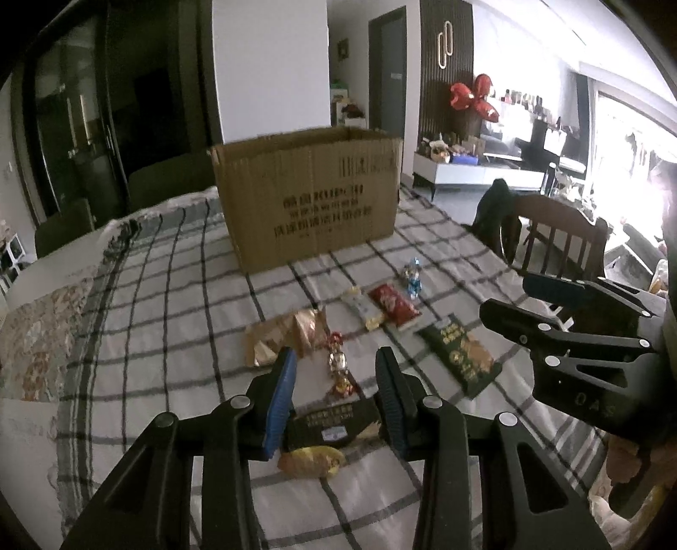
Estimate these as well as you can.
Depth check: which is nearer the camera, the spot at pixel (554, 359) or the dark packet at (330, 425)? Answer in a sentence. Comparing how far the spot at pixel (554, 359) and the dark packet at (330, 425) are from the camera, the nearer is the spot at pixel (554, 359).
